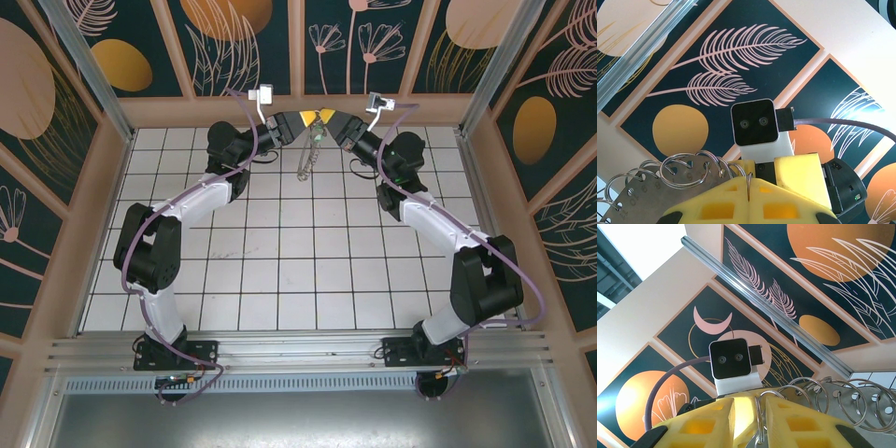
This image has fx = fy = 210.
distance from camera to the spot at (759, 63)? 67.3 centimeters.
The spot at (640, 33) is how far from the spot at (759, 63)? 36.3 centimeters.
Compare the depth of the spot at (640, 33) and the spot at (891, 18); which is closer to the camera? The spot at (640, 33).
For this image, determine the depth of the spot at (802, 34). 67.1 centimeters.
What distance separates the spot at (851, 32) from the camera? 67.4 centimeters.
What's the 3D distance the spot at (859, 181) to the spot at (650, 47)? 65.0 centimeters.
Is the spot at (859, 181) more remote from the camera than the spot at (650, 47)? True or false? False.
